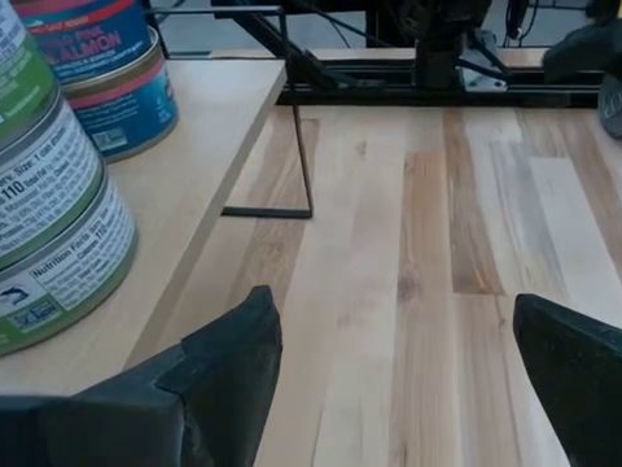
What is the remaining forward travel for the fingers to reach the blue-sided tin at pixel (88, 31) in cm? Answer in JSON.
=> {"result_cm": 10.4}
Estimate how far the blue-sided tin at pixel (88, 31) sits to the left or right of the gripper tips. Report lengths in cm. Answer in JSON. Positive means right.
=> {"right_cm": -13.0}
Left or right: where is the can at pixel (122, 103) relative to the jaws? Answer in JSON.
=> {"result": "left"}
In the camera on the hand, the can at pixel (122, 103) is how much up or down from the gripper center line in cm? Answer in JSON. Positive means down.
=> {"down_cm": -4.4}
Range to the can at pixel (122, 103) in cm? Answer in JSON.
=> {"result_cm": 20.5}
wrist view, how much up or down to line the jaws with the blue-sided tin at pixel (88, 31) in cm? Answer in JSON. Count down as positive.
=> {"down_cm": -7.5}
